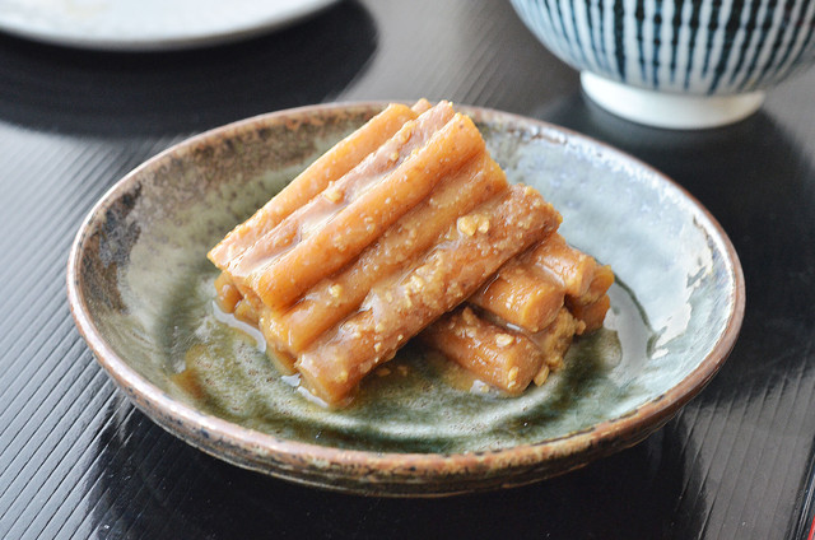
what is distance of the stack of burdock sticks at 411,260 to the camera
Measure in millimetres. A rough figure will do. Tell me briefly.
Looks like 227 mm.

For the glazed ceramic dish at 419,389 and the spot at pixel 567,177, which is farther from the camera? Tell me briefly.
The spot at pixel 567,177, I'd say.

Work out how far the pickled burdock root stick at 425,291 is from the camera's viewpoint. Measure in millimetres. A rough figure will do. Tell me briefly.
The depth is 223 mm.

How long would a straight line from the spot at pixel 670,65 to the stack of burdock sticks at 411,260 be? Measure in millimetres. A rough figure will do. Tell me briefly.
Roughly 97 mm in a straight line.

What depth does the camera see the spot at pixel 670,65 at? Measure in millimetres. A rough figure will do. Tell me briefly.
Maybe 287 mm.

